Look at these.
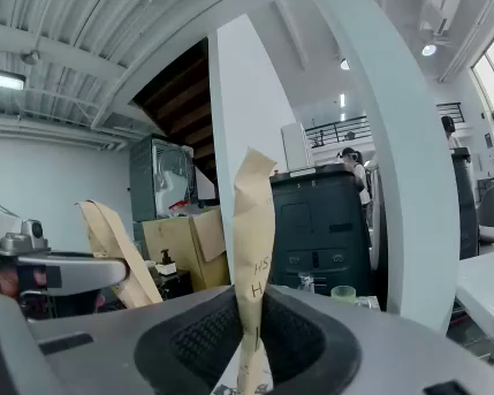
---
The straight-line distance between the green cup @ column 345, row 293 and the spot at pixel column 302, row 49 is 211 inches.
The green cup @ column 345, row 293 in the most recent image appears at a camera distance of 19 inches.
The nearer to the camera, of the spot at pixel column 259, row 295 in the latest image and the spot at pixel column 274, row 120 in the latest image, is the spot at pixel column 259, row 295 in the latest image.
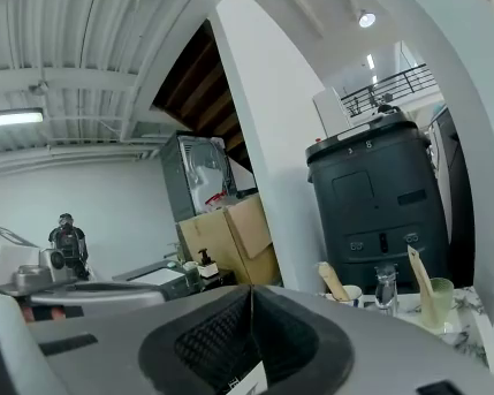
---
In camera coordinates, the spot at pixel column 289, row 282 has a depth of 33 inches.
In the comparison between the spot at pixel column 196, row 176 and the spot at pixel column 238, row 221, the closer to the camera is the spot at pixel column 238, row 221.
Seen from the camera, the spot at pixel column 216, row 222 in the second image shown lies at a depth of 32 inches.
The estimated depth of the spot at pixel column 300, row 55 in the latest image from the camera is 86 inches.
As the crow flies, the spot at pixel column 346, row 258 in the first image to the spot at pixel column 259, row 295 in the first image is 35 inches.
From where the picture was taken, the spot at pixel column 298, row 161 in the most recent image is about 42 inches away.
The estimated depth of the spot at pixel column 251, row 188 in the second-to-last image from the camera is 3 inches.
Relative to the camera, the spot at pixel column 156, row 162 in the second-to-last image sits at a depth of 61 inches.
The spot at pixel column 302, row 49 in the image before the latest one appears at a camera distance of 143 inches.
